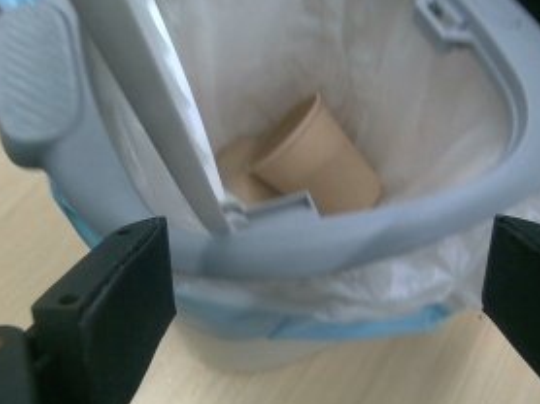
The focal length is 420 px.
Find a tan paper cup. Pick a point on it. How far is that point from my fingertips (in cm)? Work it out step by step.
Where the fingertips would meet: pixel (323, 241), depth ≈ 11.4 cm
Tan paper cup: pixel (309, 160), depth ≈ 29.5 cm
Ahead = object depth - fingertip depth = 29.5 - 11.4 = 18.1 cm
Right of the fingertips ≈ 0.6 cm
Down from the fingertips ≈ -4.5 cm
Distance = √(ahead² + right² + down²) = √(18.1² + 0.6² + (-4.5)²) = 18.7 cm
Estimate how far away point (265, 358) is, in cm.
34.0
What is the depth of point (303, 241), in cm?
12.2
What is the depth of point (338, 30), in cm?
27.2
